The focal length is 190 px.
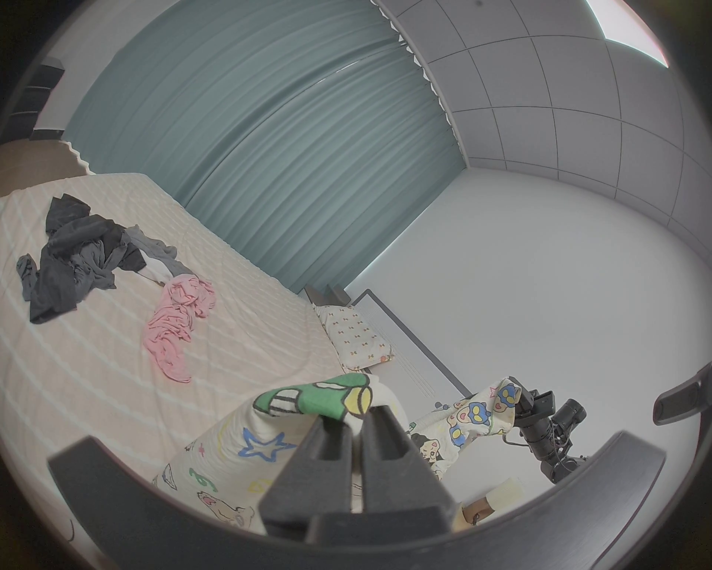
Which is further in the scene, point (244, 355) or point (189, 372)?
point (244, 355)

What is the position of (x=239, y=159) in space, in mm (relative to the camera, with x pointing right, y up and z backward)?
(-857, 927, -1132)

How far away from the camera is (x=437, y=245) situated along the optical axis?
5.553ft

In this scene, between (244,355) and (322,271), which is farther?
(322,271)

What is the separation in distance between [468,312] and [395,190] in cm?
136.4

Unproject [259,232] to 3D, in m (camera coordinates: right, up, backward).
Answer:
(-0.783, 0.435, -1.458)

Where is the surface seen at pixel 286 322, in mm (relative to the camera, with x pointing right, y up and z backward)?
(-384, -211, -1037)

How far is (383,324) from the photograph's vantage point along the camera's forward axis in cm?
154.2

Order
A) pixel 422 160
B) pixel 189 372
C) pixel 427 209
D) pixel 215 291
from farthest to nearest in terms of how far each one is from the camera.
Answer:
pixel 427 209 > pixel 422 160 > pixel 215 291 > pixel 189 372

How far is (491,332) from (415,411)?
0.685m

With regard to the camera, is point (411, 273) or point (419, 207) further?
point (419, 207)

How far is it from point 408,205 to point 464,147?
112.3 cm

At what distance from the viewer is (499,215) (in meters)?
1.435

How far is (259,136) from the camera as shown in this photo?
3.647 feet

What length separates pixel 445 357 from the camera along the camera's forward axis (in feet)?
3.690

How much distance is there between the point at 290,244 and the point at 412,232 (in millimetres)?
1264

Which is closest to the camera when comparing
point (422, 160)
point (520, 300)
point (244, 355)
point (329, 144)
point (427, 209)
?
point (244, 355)

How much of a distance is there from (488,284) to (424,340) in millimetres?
629

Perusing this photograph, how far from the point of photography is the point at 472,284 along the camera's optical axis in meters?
1.294

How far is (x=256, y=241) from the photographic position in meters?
1.480

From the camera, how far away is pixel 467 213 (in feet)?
5.512

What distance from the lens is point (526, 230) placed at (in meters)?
1.210

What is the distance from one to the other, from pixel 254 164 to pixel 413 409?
2021 mm
